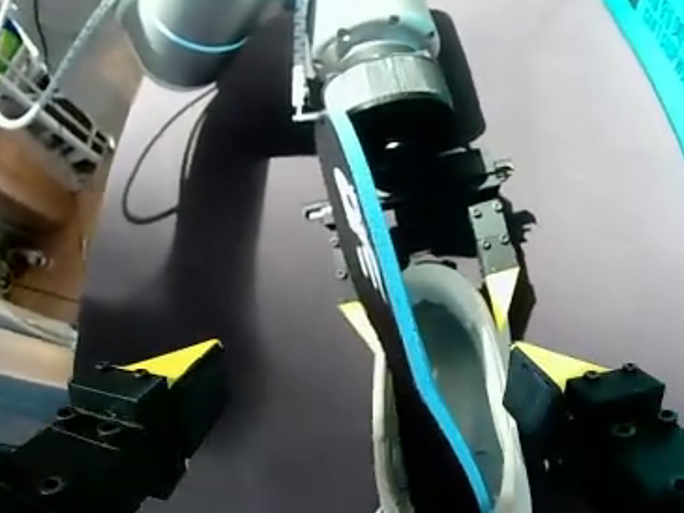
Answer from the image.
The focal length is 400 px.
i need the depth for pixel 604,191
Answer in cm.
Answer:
26.0
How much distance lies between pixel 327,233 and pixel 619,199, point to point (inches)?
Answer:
9.6
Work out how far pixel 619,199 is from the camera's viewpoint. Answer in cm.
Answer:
25.4
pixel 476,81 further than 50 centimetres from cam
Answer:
No
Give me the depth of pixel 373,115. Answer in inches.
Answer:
7.1
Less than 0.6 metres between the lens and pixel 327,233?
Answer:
Yes
